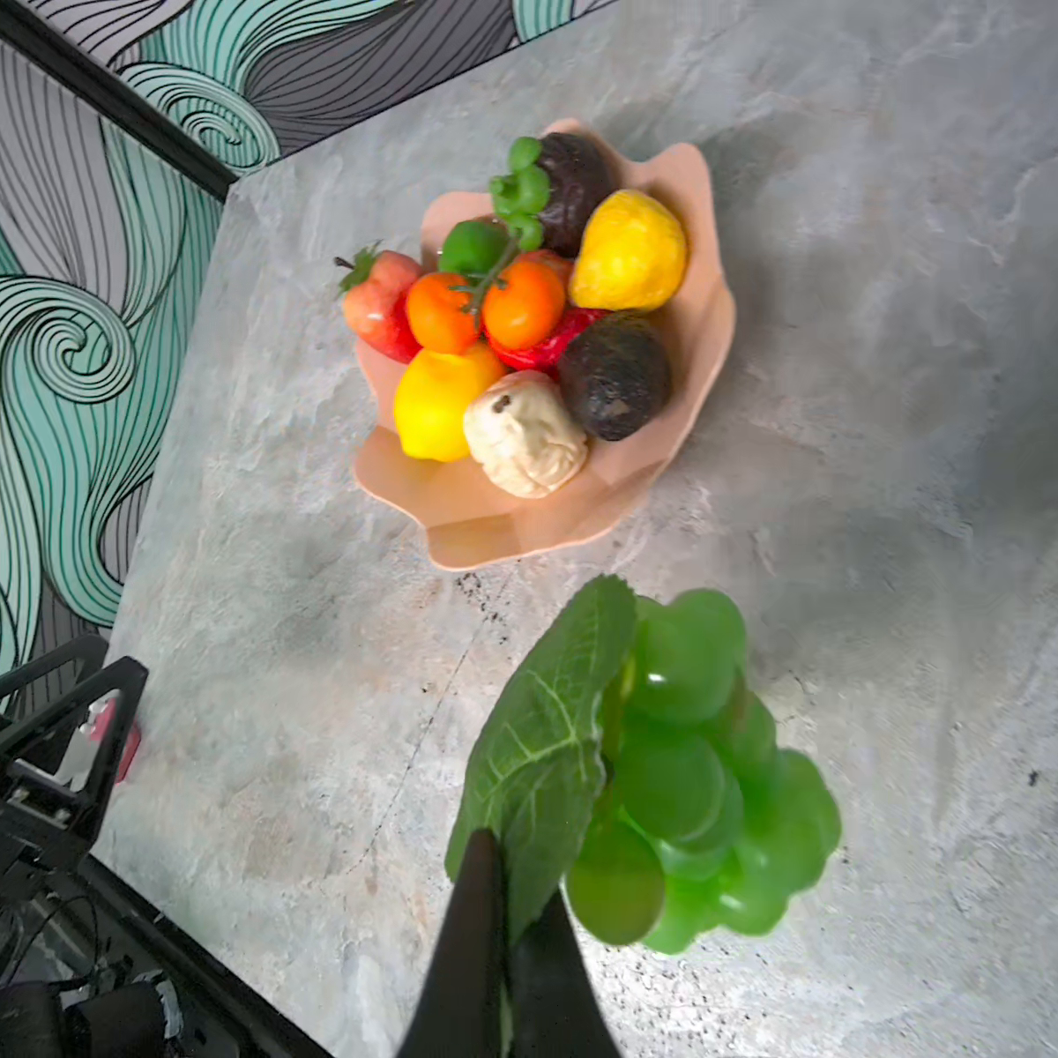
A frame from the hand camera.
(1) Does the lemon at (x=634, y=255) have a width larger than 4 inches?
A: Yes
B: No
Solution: B
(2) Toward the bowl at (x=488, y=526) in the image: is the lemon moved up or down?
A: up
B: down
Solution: B
